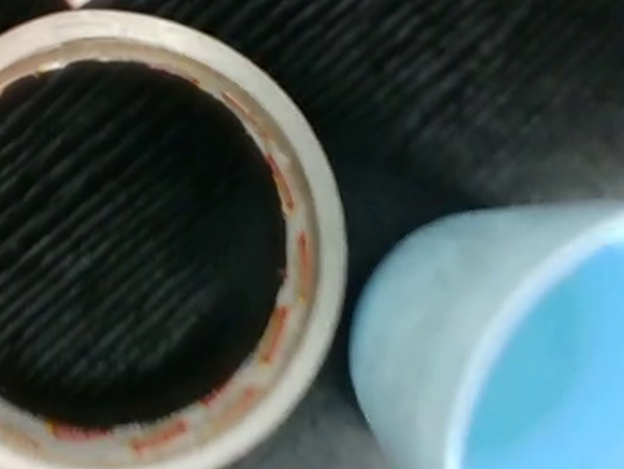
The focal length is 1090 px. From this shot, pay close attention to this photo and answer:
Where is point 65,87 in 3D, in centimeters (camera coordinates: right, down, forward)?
(-4.9, -2.9, 21.7)

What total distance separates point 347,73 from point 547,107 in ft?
0.15

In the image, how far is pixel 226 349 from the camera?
22.7 cm

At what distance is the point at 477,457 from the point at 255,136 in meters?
0.08

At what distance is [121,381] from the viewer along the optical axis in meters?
0.22

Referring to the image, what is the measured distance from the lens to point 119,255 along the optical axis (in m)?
0.22

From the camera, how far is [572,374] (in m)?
0.24

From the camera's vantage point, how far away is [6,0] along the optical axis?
0.21 m

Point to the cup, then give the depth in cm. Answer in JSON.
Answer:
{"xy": [608, 448], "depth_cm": 22.4}

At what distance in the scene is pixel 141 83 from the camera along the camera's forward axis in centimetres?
22.1

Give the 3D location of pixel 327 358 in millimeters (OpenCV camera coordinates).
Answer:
(3, 26, 231)

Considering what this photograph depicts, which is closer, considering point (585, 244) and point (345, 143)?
point (585, 244)

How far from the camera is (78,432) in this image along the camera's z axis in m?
0.21

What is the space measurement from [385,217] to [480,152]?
0.087ft

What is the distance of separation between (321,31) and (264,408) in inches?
3.16

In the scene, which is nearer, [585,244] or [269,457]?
[585,244]

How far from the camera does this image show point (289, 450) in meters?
0.23

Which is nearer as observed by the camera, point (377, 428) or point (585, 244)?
point (585, 244)
